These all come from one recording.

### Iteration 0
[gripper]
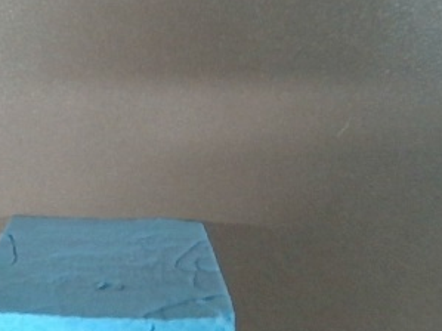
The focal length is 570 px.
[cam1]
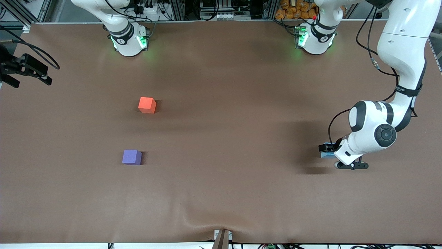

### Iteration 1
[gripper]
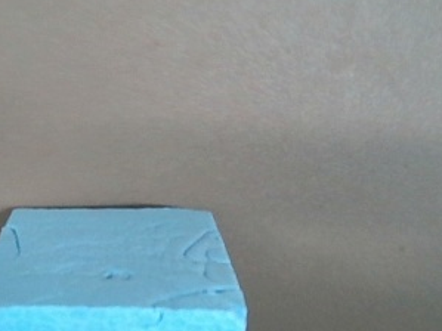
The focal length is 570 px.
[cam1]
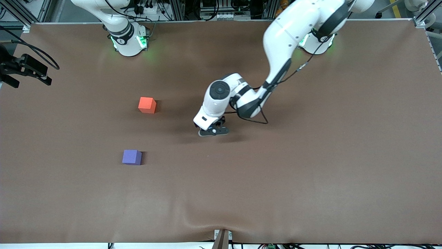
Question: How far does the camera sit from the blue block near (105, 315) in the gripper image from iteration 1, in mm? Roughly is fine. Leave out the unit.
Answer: 120

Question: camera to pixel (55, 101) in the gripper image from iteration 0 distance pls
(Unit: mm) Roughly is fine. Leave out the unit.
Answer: 158

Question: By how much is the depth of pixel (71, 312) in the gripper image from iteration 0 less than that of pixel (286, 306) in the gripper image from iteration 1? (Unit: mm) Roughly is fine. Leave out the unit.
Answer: 86

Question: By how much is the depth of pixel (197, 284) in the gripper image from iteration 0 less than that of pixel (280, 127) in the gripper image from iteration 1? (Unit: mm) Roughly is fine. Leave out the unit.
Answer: 57

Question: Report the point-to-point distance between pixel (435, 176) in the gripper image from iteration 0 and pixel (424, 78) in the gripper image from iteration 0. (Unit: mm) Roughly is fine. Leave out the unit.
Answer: 30

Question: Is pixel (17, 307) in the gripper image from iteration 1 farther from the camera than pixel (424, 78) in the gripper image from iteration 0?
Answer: no

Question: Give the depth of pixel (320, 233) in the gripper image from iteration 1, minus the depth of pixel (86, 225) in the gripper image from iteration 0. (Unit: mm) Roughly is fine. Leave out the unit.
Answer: 36

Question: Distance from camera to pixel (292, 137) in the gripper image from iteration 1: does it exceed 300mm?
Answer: no

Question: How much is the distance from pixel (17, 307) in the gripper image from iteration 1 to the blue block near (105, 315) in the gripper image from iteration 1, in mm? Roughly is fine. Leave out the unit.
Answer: 19

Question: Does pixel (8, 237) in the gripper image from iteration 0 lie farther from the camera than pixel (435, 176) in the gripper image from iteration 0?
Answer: no

